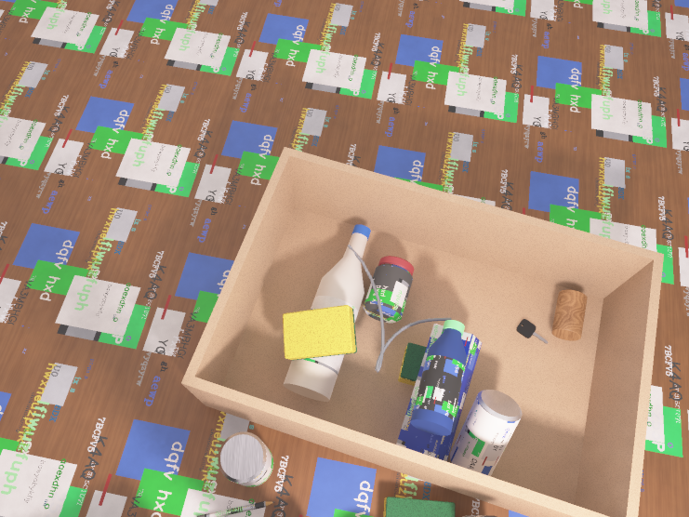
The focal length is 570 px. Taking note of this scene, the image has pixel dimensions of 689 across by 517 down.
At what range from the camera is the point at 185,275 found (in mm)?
1002

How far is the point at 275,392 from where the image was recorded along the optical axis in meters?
0.92

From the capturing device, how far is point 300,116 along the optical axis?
3.779 feet

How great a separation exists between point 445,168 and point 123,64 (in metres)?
0.71

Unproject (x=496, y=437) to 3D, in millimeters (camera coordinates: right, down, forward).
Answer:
(213, 250, 801)

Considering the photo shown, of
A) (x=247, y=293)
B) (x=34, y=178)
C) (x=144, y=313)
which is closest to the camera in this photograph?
(x=247, y=293)

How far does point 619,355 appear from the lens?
2.846 feet

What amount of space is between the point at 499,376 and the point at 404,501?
25.9 centimetres

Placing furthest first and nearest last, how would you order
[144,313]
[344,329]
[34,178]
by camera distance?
[34,178]
[144,313]
[344,329]

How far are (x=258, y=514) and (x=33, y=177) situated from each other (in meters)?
0.74

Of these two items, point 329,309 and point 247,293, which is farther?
point 247,293

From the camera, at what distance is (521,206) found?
3.544ft

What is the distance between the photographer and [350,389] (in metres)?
0.93

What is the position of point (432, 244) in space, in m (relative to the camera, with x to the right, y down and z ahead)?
(0.158, -0.026, 1.021)

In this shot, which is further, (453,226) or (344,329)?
(453,226)

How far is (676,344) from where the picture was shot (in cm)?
97.8

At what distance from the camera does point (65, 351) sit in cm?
93.9

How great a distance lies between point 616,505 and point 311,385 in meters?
0.43

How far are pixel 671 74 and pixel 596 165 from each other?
30.6 cm

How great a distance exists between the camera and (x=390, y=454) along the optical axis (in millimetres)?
727

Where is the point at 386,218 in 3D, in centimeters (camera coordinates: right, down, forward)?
(7.2, -7.0, 99.0)

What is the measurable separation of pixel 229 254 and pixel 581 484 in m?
0.68

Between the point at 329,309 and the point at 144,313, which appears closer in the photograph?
the point at 329,309
